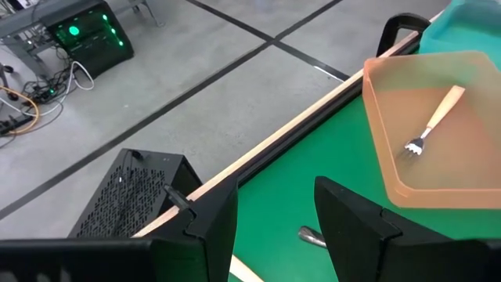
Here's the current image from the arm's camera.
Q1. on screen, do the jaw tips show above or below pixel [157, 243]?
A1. Above

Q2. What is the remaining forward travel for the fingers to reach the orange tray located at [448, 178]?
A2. 22.4 centimetres

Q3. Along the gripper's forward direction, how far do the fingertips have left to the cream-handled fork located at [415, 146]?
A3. 27.2 centimetres

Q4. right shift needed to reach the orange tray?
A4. Yes

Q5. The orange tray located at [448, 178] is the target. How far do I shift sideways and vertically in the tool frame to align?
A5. Right 26.7 centimetres / down 11.4 centimetres

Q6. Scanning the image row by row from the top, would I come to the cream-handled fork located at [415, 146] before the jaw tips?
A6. Yes

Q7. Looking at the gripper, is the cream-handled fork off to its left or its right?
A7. Right

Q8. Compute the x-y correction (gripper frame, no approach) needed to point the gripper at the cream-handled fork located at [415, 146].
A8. Right 24.2 centimetres / down 8.2 centimetres

